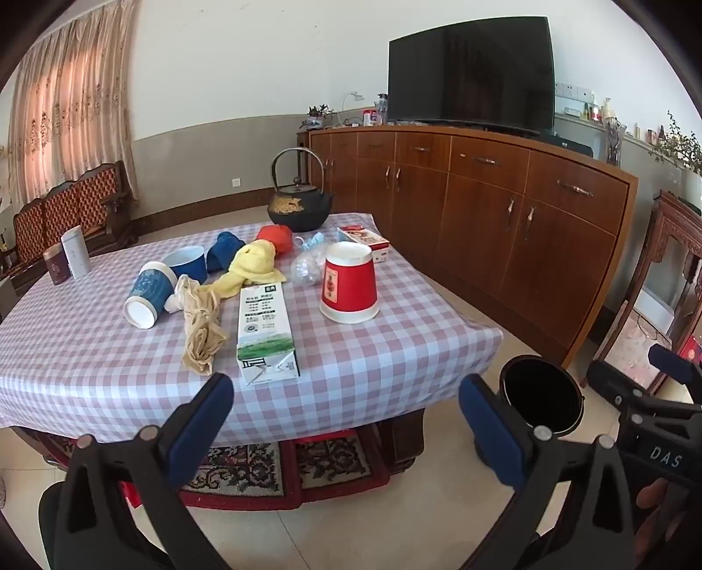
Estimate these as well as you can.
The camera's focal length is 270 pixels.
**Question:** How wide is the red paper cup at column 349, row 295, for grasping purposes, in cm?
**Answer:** ~6.0 centimeters

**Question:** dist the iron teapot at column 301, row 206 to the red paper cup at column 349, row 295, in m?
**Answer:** ~0.316 meters

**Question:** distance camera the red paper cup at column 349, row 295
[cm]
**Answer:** ~30.3 centimeters

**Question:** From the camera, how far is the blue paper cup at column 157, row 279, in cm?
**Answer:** ~31.5 centimeters

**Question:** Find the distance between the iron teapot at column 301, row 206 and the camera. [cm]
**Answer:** ~53.6 centimeters

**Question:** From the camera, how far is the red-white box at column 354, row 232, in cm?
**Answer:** ~49.0 centimeters

